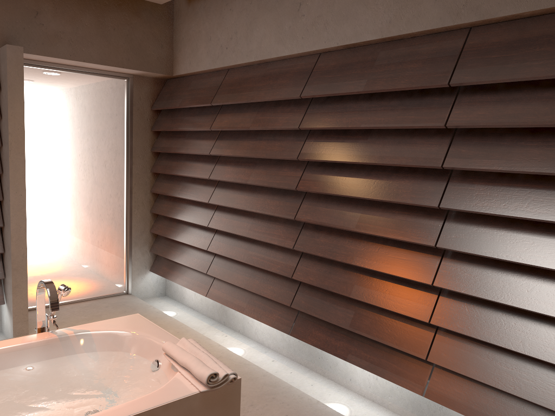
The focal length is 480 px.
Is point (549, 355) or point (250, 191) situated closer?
point (549, 355)

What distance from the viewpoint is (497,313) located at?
2.15m

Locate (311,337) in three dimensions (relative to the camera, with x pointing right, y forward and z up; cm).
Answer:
(21, 299, -80)

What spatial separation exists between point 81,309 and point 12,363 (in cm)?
204

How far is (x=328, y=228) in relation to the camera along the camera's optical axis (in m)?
2.93

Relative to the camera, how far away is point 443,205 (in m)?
2.26

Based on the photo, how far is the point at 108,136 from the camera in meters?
4.20

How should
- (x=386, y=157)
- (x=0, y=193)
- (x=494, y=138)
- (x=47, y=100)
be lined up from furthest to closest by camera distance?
(x=47, y=100) → (x=0, y=193) → (x=386, y=157) → (x=494, y=138)

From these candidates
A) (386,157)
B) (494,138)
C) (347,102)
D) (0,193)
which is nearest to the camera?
(494,138)

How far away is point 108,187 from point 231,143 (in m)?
1.37

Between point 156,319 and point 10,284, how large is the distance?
42.8 inches

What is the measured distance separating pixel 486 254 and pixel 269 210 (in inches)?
58.7

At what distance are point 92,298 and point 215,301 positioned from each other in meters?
1.14

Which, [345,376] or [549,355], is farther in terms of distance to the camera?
[345,376]

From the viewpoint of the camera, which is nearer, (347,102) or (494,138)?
(494,138)

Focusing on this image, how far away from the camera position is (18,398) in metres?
1.80

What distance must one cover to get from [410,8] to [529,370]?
1787 millimetres

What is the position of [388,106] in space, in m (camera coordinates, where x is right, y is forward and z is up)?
(0.58, 2.53, 0.53)

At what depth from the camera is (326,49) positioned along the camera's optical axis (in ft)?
9.48

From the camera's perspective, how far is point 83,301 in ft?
13.8

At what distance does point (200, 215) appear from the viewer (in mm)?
3911

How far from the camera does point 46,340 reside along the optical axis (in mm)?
2145

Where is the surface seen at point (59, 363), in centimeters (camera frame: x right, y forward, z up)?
(-95, 210, -68)
